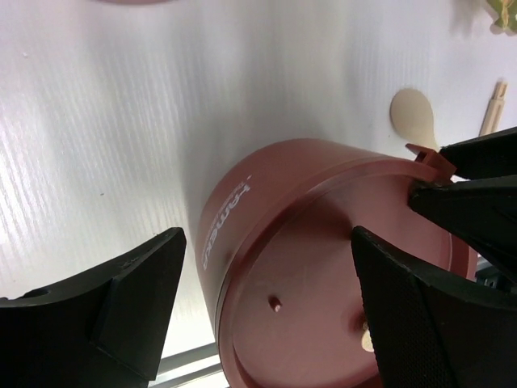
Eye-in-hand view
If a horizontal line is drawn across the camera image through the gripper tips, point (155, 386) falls below it.
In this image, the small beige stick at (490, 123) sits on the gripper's right.
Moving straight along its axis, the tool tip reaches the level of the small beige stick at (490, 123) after 14.7 cm.
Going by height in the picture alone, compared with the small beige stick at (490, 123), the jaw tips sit lower.
